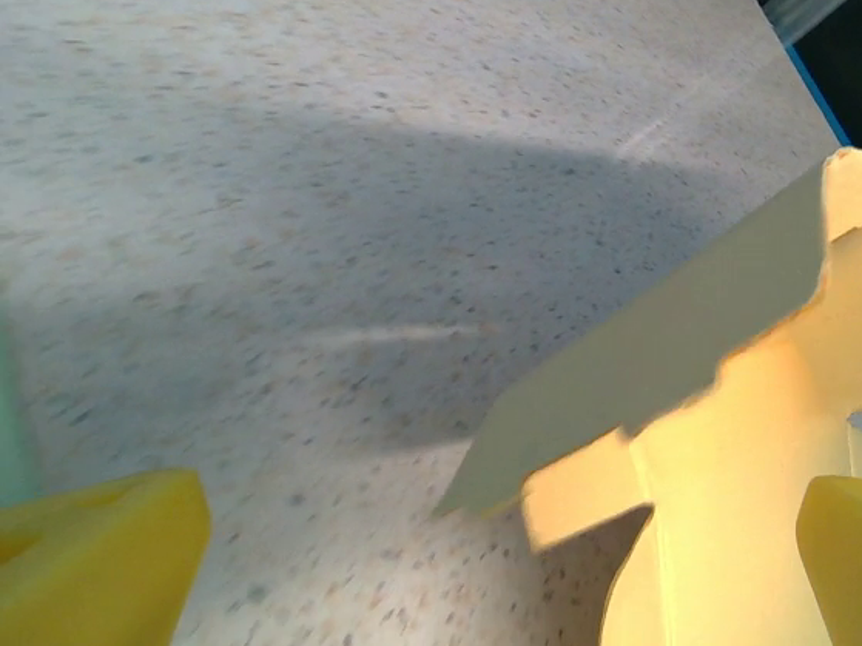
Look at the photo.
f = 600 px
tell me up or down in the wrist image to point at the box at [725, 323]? Up.
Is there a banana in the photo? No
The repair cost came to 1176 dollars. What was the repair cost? 1176 dollars
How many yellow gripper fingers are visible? Two yellow gripper fingers are visible.
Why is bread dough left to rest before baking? Resting lets the yeast produce gas so that the dough rises.
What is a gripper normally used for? It is normally used for grasping and holding objects.
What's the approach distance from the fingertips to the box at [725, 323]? 0.9 cm.
